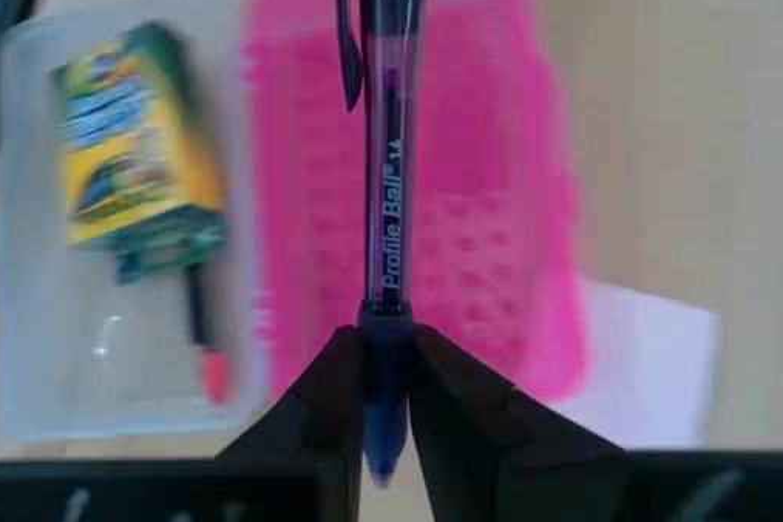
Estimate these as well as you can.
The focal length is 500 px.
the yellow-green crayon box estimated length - 101 millimetres
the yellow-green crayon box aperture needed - 72 millimetres
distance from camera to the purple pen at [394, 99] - 84 millimetres
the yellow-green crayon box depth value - 231 millimetres
